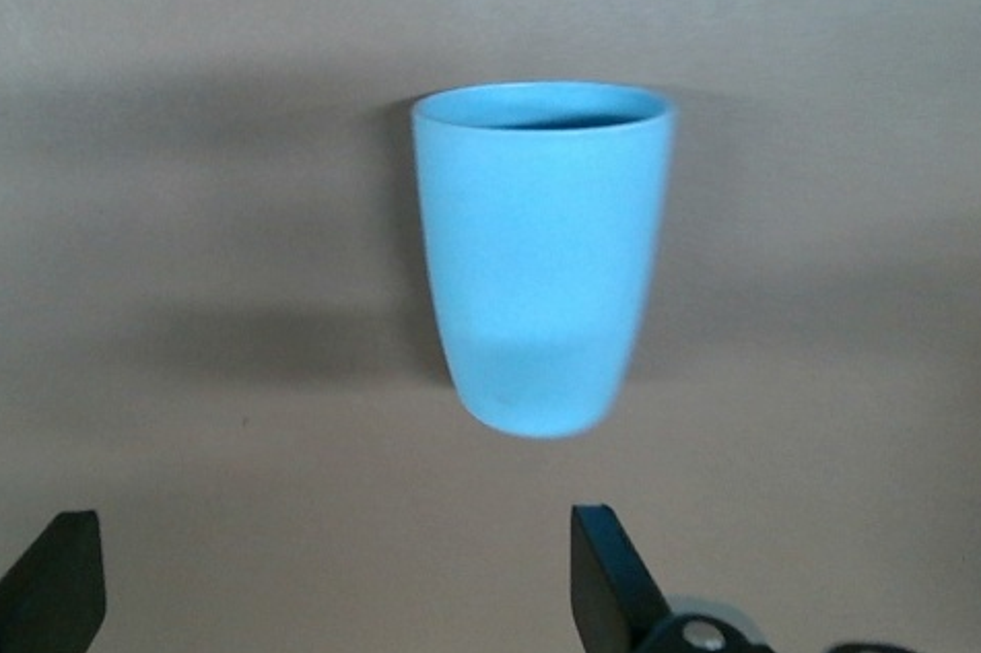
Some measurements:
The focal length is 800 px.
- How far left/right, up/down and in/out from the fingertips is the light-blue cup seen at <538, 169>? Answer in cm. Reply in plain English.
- 5.3 centimetres to the right, 7.0 centimetres up and 6.9 centimetres forward from the fingertips.
